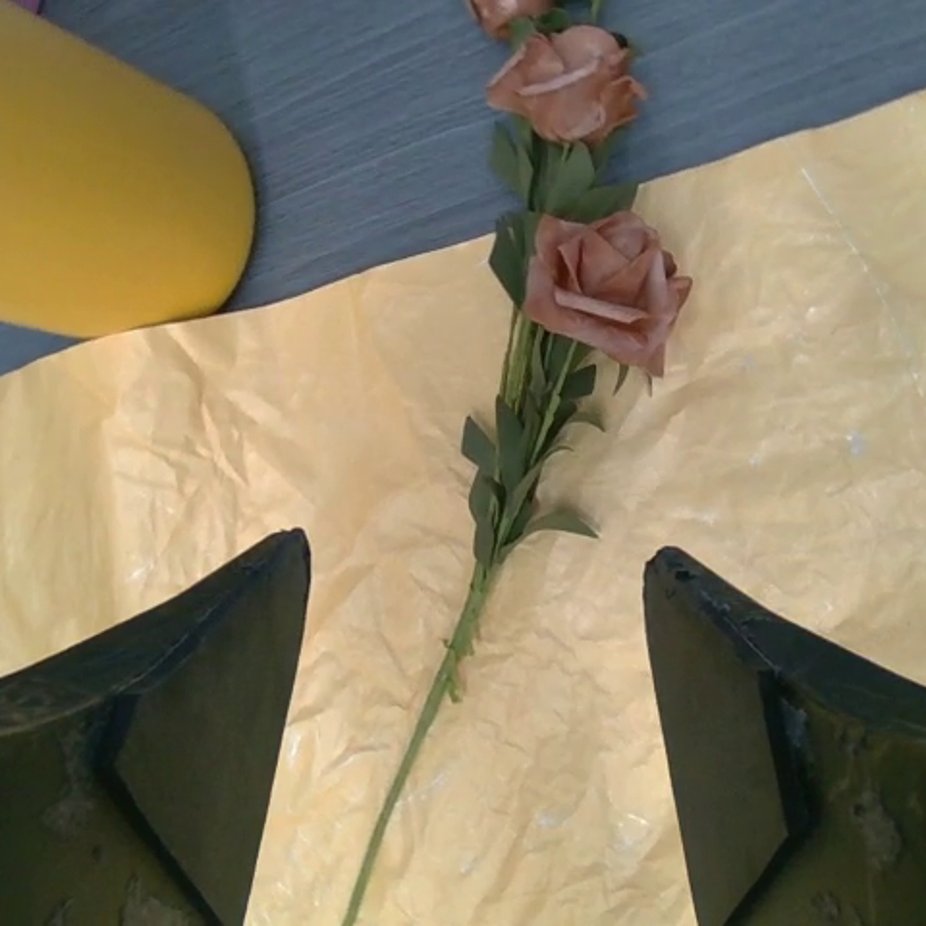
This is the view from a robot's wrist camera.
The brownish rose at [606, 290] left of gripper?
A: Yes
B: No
B
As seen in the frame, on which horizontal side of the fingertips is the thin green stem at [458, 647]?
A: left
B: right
A
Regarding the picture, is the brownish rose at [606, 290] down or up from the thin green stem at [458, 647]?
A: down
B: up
B
